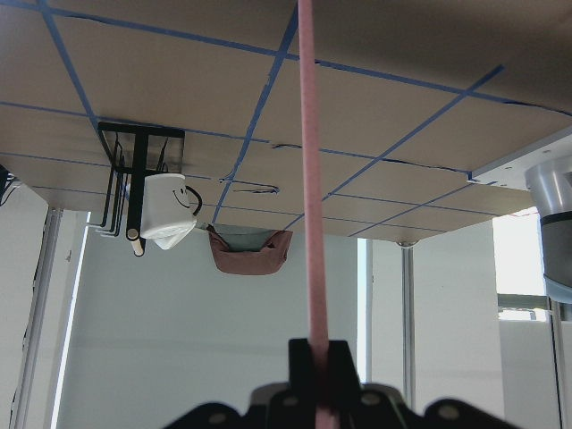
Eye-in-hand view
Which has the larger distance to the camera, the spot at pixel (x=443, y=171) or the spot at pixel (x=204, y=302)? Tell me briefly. Farther: the spot at pixel (x=204, y=302)
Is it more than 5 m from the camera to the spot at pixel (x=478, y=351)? no
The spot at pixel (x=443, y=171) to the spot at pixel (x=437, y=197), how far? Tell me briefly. My estimate is 0.18 m.
